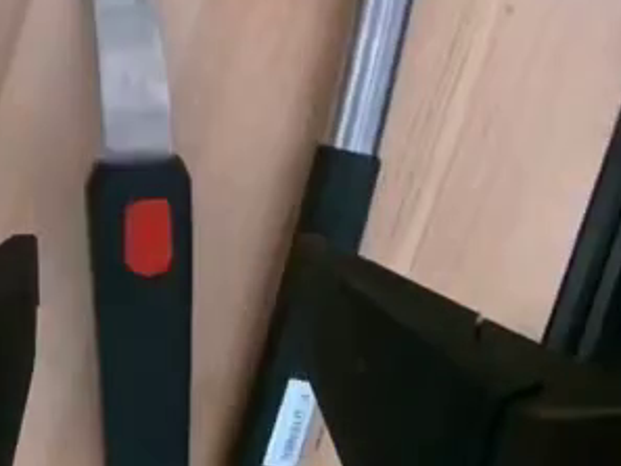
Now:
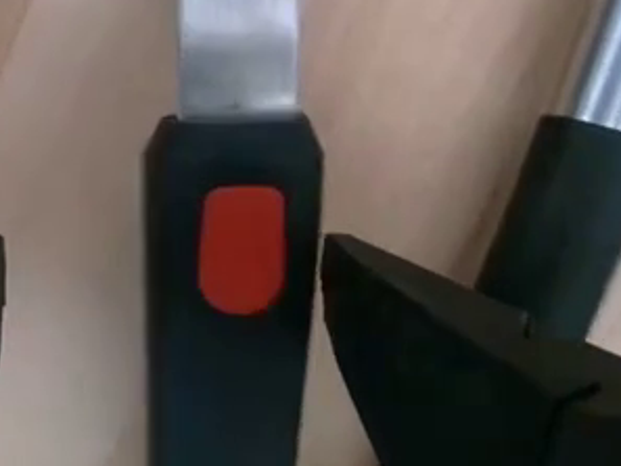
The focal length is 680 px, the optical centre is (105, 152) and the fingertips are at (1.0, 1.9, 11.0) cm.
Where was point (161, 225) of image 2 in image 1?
[98, 228]
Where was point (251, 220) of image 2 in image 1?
[153, 219]
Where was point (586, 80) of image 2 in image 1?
[337, 123]
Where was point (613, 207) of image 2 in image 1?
[357, 198]
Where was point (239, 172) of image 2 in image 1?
[143, 192]
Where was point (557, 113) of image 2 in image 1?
[324, 143]
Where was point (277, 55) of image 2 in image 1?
[159, 123]
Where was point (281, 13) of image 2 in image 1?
[159, 94]
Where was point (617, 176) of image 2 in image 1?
[357, 179]
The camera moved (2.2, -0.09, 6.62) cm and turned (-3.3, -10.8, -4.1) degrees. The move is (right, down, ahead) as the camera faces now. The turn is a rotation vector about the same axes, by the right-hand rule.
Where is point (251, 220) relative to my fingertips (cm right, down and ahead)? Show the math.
Same point in image 1: (153, 219)
Lens distortion: small
With the camera's turn undone = (153, 219) rotated by (3.3, 10.8, 4.1) degrees = (281, 189)
Disparity in y = 189 - 220 = -31 px
Pixels from centre = 189 - 152 = 37 px
Depth = (focal length × move down - pixels from centre × move ahead) / disparity = (680 × (-0.09) - 37 × 6.62) / (-31) = (-61.2 - 244.94) / (-31) = -306.14 / (-31) = 9.9 cm
Right of the camera = (x - centre x) × depth / focal length = (251 - 105) × 9.9 / 680 = 2.1 cm
Down from the camera = (y - centre y) × depth / focal length = (220 - 152) × 9.9 / 680 = 1.0 cm
Offset = (right, down, depth) - fingertips = (2.1, 1.0, 9.9) - (1.0, 1.9, 11.0) = (1.1, -0.9, -1.1) cm
Would closing now pinch that exact spot? maybe
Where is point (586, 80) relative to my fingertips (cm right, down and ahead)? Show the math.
Same point in image 1: (337, 123)
Lens distortion: small
With the camera's turn undone = (337, 123) rotated by (3.3, 10.8, 4.1) degrees = (496, 102)
Disparity in x = 496 - 586 = -90 px
Pixels from centre = 496 - 105 = 391 px
Depth = (focal length × move right - pixels from centre × move ahead) / disparity = (680 × 2.2 - 391 × 6.62) / (-90) = (1496 - 2588.42) / (-90) = -1092.42 / (-90) = 12.1 cm
Right of the camera = (x - centre x) × depth / focal length = (586 - 105) × 12.1 / 680 = 8.6 cm
Down from the camera = (y - centre y) × depth / focal length = (80 - 152) × 12.1 / 680 = -1.3 cm
Offset = (right, down, depth) - fingertips = (8.6, -1.3, 12.1) - (1.0, 1.9, 11.0) = (7.6, -3.2, 1.1) cm
Would closing now pinch that exact spot? no
